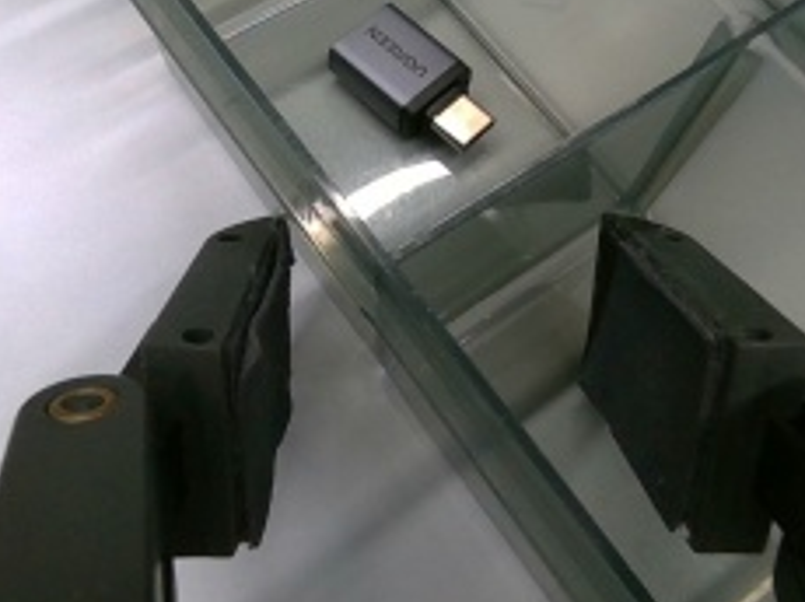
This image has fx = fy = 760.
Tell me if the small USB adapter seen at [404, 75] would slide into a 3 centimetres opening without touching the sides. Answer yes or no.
yes
